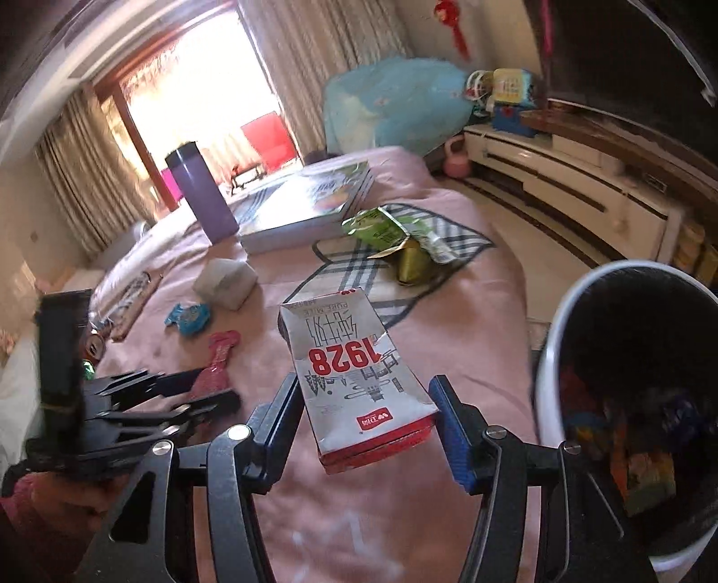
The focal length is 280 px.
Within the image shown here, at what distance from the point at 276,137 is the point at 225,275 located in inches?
121.77

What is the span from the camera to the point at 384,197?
318 mm

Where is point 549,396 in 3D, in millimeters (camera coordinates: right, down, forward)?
(80, 39, 96)

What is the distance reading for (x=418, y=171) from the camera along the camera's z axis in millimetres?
396

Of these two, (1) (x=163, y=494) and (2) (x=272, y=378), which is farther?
(2) (x=272, y=378)

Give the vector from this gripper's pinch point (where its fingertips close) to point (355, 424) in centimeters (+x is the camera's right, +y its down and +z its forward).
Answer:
(-0.4, 0.5, -3.9)

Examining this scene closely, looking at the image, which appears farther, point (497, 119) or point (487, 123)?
point (487, 123)

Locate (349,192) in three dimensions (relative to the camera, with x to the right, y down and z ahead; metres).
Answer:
(-0.017, -0.136, 0.311)

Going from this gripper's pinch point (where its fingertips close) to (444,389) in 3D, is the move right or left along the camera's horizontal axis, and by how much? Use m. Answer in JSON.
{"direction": "right", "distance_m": 0.030}

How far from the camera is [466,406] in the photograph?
9.0cm

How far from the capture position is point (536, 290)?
713 millimetres

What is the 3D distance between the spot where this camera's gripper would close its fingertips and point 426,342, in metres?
0.051

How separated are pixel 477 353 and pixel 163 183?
8.558ft

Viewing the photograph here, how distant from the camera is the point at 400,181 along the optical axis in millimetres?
349

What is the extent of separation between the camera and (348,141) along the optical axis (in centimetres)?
152.0

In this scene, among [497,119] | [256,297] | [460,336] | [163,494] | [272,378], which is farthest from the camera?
[497,119]

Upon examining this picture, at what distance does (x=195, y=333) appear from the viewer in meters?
0.254

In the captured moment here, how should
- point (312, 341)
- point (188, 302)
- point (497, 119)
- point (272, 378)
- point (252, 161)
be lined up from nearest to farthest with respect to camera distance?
point (312, 341) → point (272, 378) → point (188, 302) → point (497, 119) → point (252, 161)

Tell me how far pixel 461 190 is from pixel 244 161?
2641 millimetres

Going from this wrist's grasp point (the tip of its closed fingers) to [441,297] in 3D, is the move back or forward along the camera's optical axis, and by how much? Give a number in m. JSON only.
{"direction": "forward", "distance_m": 0.052}

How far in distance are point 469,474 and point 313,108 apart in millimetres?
2239

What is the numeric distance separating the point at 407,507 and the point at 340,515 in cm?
3.3

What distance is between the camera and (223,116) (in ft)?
7.115

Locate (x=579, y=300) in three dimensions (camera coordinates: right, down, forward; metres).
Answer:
(0.124, -0.004, 0.124)

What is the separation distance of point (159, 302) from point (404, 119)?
1349 millimetres

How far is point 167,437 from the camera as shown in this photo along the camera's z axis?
0.100 meters

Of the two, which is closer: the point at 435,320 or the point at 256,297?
the point at 435,320
